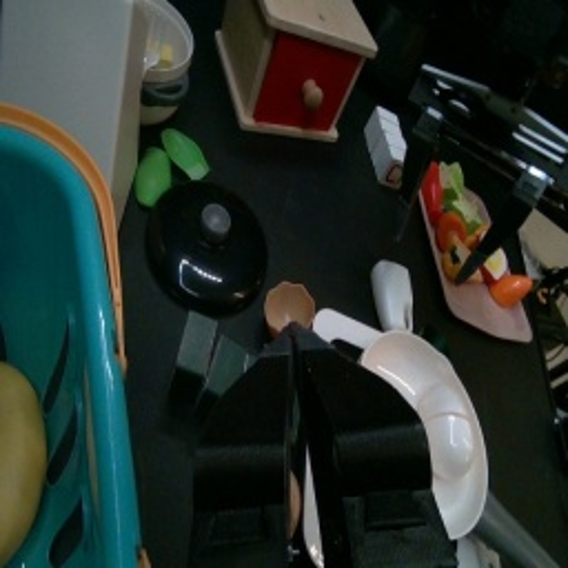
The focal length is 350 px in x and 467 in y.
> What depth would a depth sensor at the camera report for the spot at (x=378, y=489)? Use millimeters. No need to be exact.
72
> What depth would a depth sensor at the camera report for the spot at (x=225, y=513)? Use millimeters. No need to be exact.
70
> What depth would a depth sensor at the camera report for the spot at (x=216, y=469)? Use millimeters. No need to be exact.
71
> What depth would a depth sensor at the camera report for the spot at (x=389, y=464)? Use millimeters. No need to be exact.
72
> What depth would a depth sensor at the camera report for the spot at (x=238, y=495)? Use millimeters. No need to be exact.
70
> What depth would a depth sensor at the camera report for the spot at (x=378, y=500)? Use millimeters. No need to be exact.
72
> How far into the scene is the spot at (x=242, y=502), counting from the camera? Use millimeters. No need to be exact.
70
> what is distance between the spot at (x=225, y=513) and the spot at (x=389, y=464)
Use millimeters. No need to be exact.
35
